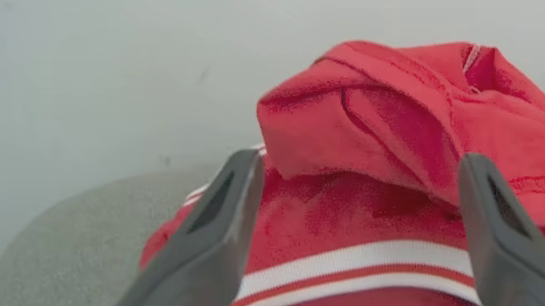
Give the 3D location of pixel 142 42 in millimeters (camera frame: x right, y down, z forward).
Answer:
(-108, -93, 440)

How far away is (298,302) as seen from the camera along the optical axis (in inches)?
7.09

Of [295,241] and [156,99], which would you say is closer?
[295,241]

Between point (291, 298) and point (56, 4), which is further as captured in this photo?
point (56, 4)

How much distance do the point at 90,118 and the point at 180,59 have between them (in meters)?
0.093

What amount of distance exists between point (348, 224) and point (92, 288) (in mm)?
161

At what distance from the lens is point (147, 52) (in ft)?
1.461

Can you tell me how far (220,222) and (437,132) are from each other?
7.7cm

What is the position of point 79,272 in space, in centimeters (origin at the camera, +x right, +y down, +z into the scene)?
(-10.2, 6.4, 28.8)

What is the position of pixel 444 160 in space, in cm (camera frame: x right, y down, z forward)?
(4.9, 0.2, 13.9)

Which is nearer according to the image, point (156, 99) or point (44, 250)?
point (44, 250)

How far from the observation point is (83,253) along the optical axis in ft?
0.978

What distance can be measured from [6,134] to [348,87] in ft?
1.280

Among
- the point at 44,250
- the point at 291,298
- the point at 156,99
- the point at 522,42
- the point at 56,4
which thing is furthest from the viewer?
the point at 522,42

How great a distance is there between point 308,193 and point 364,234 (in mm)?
26

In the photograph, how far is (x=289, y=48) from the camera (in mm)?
482

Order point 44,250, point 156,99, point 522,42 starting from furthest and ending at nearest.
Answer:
point 522,42 > point 156,99 > point 44,250

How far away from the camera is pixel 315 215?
0.178 meters

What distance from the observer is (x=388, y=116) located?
14.3cm

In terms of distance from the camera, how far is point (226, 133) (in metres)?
0.521

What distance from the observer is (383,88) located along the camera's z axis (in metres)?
0.143

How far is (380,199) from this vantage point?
0.172 m

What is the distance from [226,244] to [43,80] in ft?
1.302
